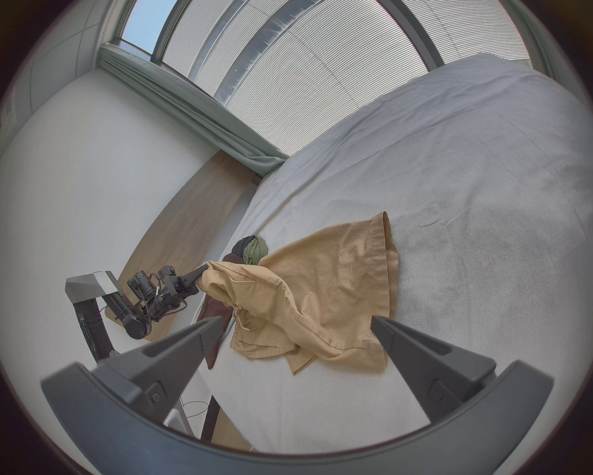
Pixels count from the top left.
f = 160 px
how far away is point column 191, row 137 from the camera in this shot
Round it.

110cm

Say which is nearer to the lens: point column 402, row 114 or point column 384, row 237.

point column 384, row 237

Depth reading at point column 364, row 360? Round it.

16cm

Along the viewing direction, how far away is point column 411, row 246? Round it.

21cm

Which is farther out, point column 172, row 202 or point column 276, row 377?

point column 172, row 202

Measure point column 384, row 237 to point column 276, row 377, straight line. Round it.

31cm

